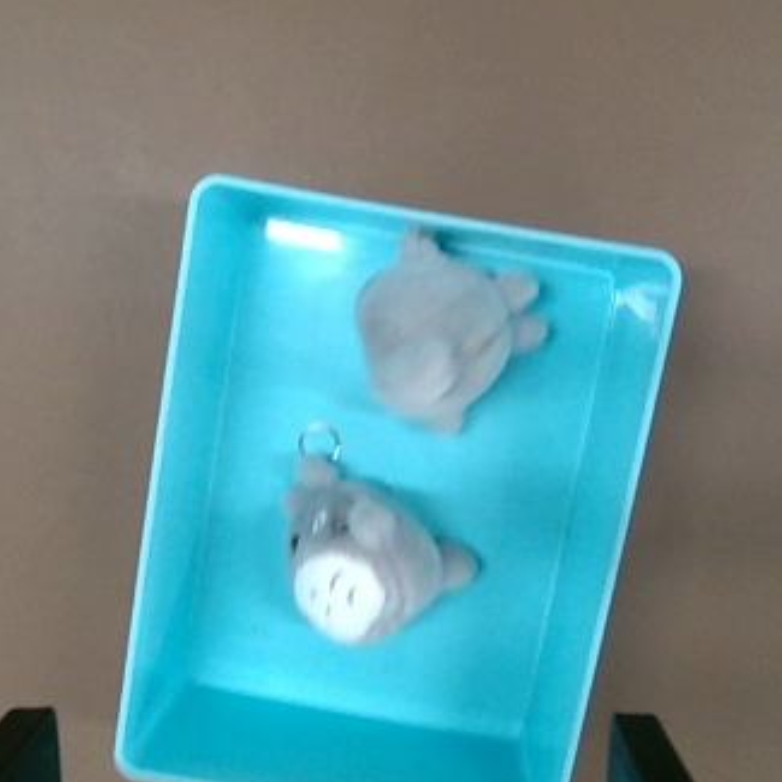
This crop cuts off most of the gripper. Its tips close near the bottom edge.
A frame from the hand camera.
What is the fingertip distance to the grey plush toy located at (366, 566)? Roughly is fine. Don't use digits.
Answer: Three hundred forty-one millimetres.
